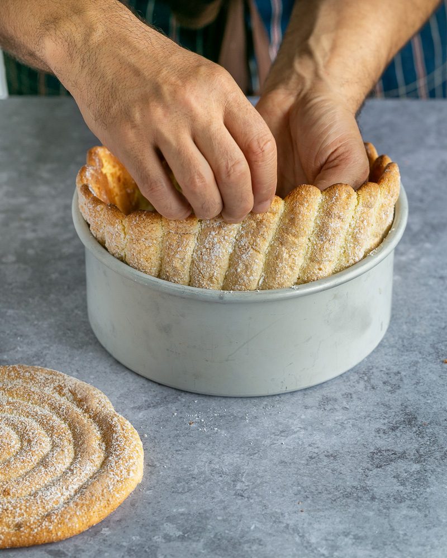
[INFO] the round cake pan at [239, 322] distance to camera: 68.0 centimetres
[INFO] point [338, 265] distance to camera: 69.3 centimetres
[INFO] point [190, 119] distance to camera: 63.5 centimetres
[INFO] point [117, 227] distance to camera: 69.5 centimetres
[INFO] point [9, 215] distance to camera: 91.5 centimetres
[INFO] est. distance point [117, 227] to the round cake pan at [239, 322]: 10.2 centimetres
